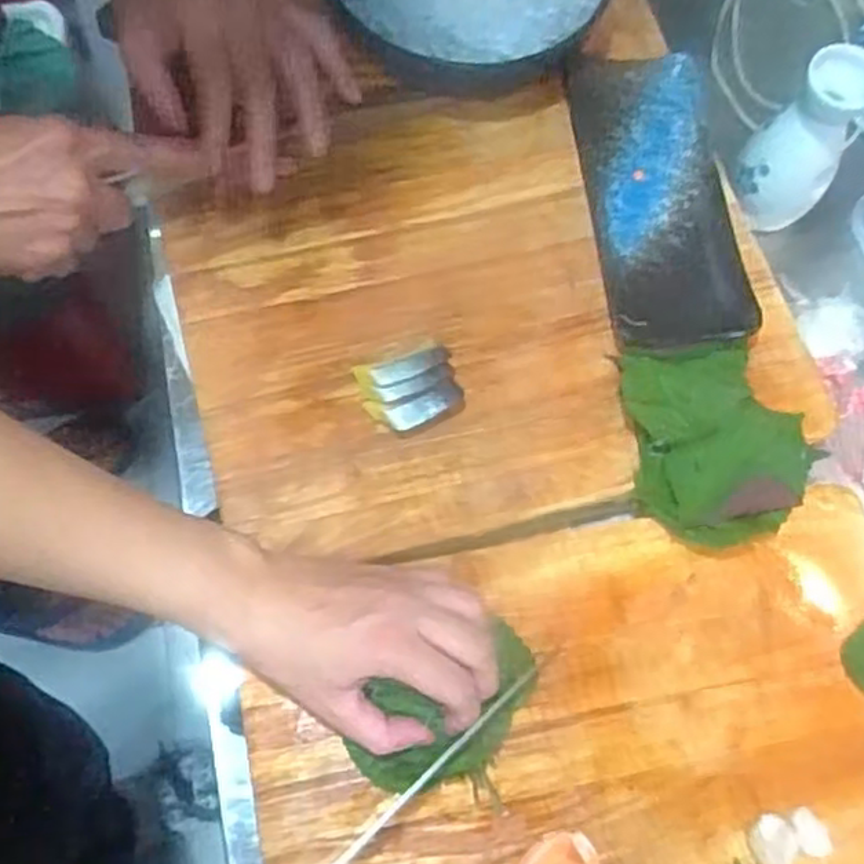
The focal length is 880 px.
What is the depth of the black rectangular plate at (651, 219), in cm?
58.4
